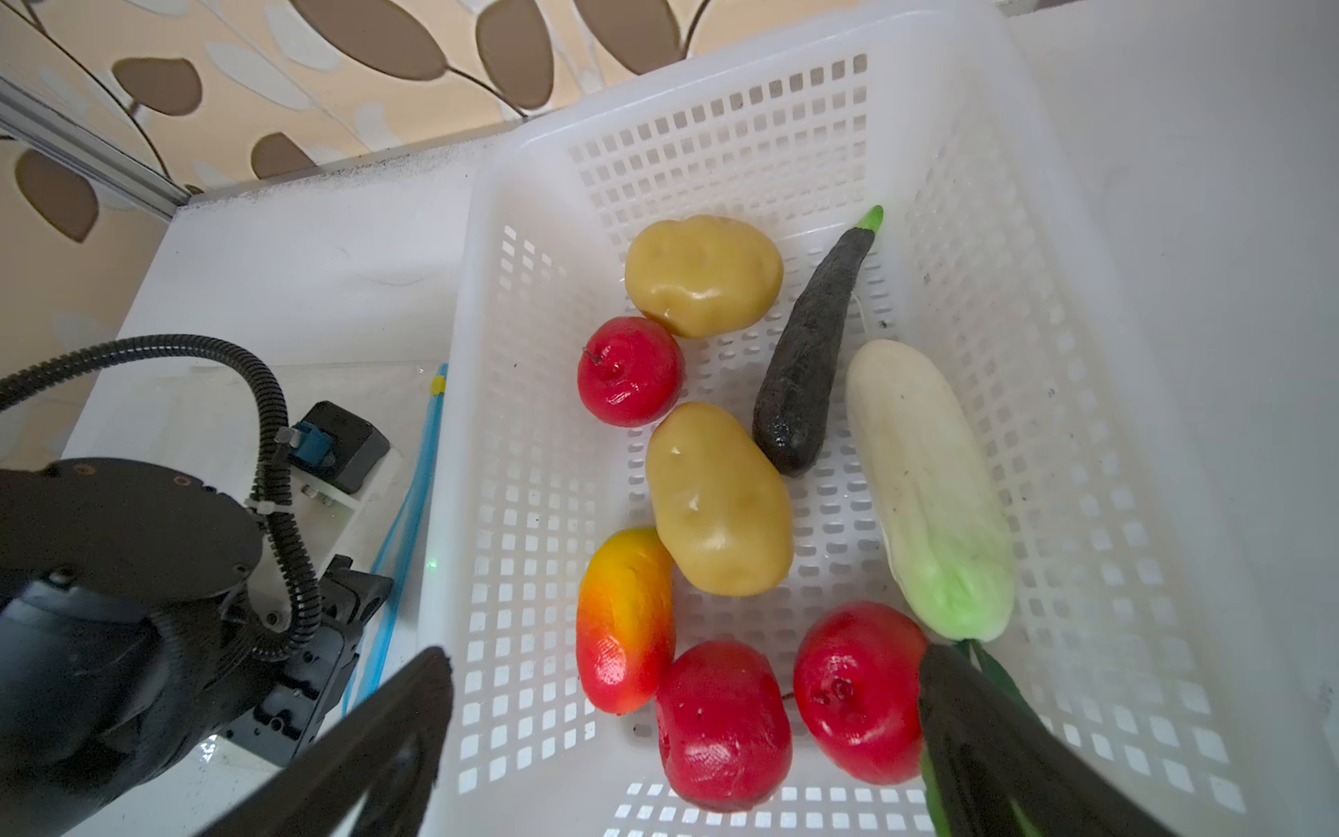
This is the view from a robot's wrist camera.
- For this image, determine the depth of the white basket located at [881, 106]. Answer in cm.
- Around 24.4 cm.
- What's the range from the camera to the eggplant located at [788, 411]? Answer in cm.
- 23.7 cm from the camera.
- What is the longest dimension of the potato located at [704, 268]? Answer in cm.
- I'd put the potato located at [704, 268] at 9.1 cm.
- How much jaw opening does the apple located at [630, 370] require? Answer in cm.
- Around 5.7 cm, I'd say.
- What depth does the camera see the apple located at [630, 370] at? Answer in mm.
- Looks like 253 mm.
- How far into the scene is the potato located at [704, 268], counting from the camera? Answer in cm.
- The depth is 26.1 cm.
